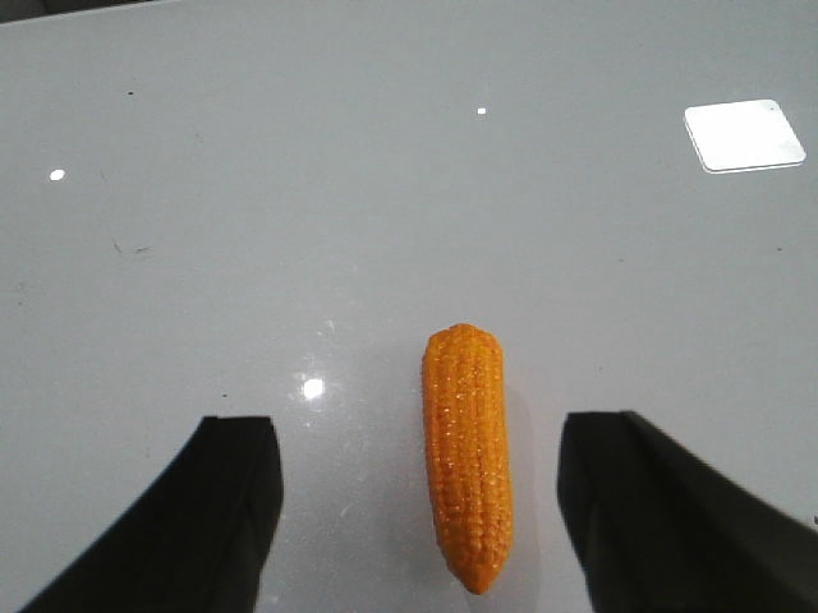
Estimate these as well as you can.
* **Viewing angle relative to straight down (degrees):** 37°
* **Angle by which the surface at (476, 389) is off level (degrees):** 14°
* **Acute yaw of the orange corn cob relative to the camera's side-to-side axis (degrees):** 88°
